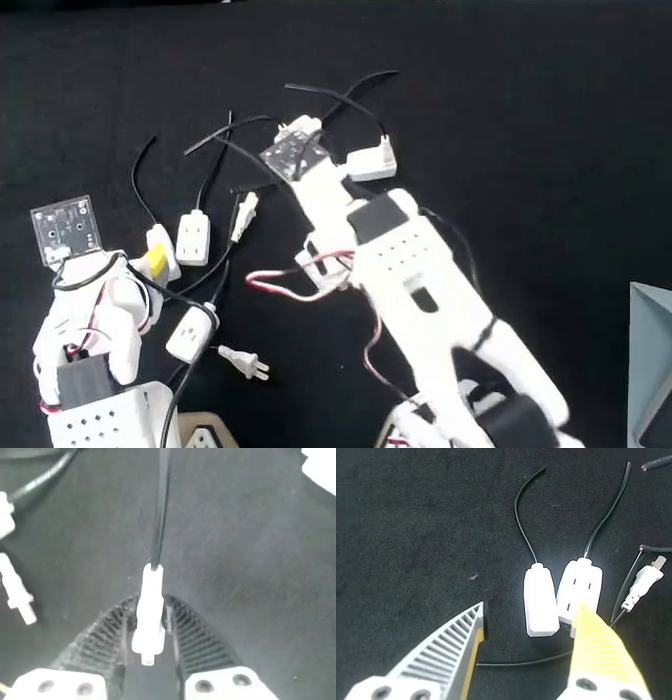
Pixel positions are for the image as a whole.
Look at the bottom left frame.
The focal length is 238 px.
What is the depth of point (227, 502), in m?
0.168
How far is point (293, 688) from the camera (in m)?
0.210
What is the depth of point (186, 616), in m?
0.110
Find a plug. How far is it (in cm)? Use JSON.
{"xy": [149, 606], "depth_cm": 11.9}
